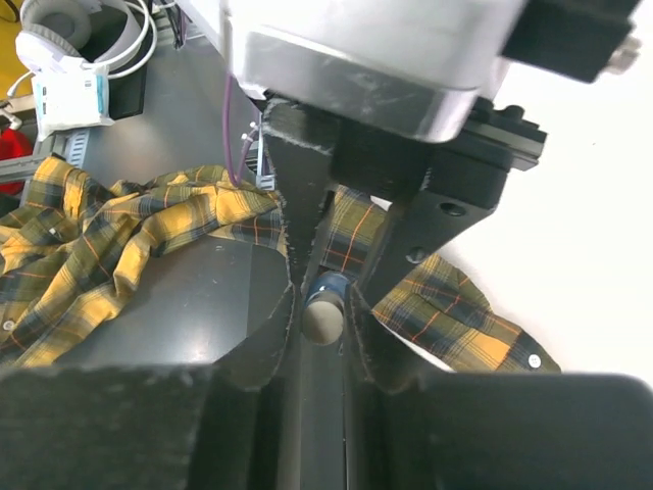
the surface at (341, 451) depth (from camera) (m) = 0.444
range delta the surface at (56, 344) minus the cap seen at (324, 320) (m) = 0.397
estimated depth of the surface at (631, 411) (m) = 0.032
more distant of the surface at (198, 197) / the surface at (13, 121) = surface at (13, 121)
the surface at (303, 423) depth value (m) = 0.463
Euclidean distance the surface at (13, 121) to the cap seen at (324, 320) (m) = 0.902
